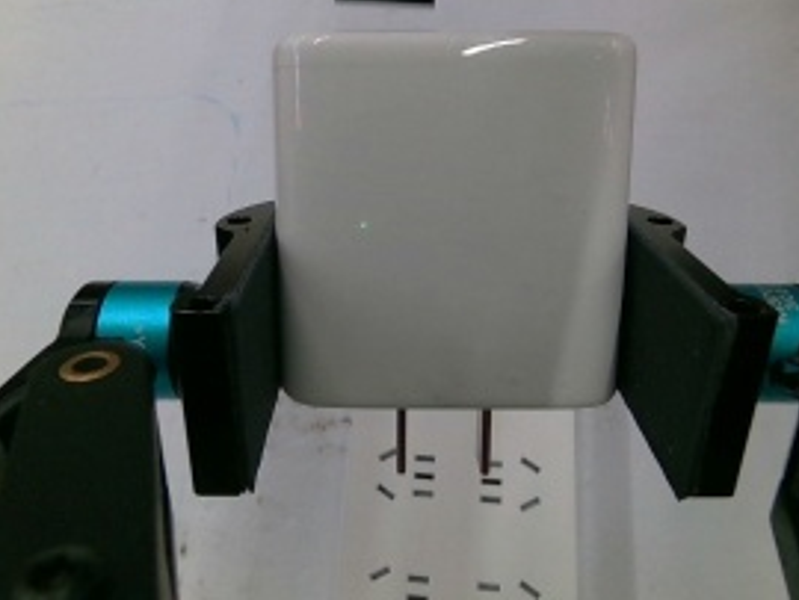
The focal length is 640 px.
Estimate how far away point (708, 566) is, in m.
0.244
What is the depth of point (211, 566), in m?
0.272
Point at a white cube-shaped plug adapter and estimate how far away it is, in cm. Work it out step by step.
Location: (457, 134)
Opposite edges: (455, 36), (455, 406)
Span in pixels = 406 − 36 = 370 px
Actual span ≈ 5.0 cm
Distance from the camera = focal length × actual span / span in pixels = 640 × 5.0 / 370 = 8.6 cm
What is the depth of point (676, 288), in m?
0.078
